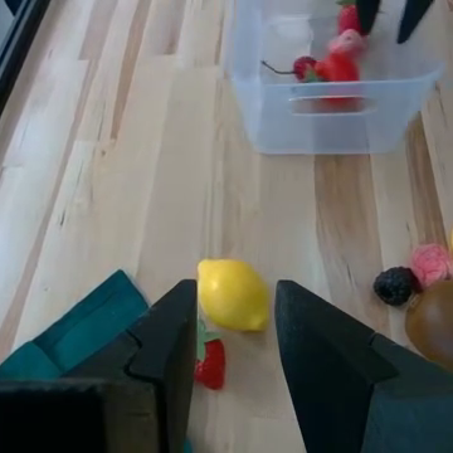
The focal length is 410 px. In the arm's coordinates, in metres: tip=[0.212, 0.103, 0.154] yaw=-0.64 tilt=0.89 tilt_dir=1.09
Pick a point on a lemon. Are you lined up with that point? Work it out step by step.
Lemon: at (233, 290)
Spot straight below the gripper: (278, 395)
Offset right in the picture ≈ -0.022 m
Offset up in the picture ≈ 0.060 m
Picture right, in the arm's axes = (cos(yaw), sin(yaw)) = (cos(-0.64), sin(-0.64)) = (0.802, -0.597)
Picture up, in the arm's axes = (-sin(yaw), cos(yaw)) = (0.597, 0.802)
Move = offset right × picture right + offset up × picture up = -0.022 × (0.802, -0.597) + 0.060 × (0.597, 0.802) = (0.018, 0.061) m
New position = tip + move = (0.212, 0.103) + (0.018, 0.061) = (0.230, 0.164) m
Distance to move = √(0.018² + 0.061²) = 0.064 m
Lined up (within 0.02 m)? 0.064 ≥ 0.02, so no
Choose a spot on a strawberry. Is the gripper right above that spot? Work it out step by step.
Strawberry: at (210, 352)
Spot straight below the gripper: (278, 395)
Offset right in the picture ≈ -0.041 m
Offset up in the picture ≈ 0.025 m
Picture right, in the arm's axes = (cos(yaw), sin(yaw)) = (cos(-0.64), sin(-0.64)) = (0.802, -0.597)
Picture up, in the arm's axes = (-sin(yaw), cos(yaw)) = (0.597, 0.802)
Move = offset right × picture right + offset up × picture up = -0.041 × (0.802, -0.597) + 0.025 × (0.597, 0.802) = (-0.018, 0.045) m
New position = tip + move = (0.212, 0.103) + (-0.018, 0.045) = (0.194, 0.148) m
Distance to move = √((-0.018)² + 0.045²) = 0.048 m
Lined up (within 0.02 m)? 0.048 ≥ 0.02, so no
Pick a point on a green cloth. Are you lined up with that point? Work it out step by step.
Green cloth: at (110, 308)
Spot straight below the gripper: (278, 395)
Offset right in the picture ≈ -0.118 m
Offset up in the picture ≈ 0.063 m
Picture right, in the arm's axes = (cos(yaw), sin(yaw)) = (cos(-0.64), sin(-0.64)) = (0.802, -0.597)
Picture up, in the arm's axes = (-sin(yaw), cos(yaw)) = (0.597, 0.802)
Move = offset right × picture right + offset up × picture up = -0.118 × (0.802, -0.597) + 0.063 × (0.597, 0.802) = (-0.057, 0.121) m
New position = tip + move = (0.212, 0.103) + (-0.057, 0.121) = (0.155, 0.224) m
Distance to move = √((-0.057)² + 0.121²) = 0.134 m
Lined up (within 0.02 m)? 0.134 ≥ 0.02, so no
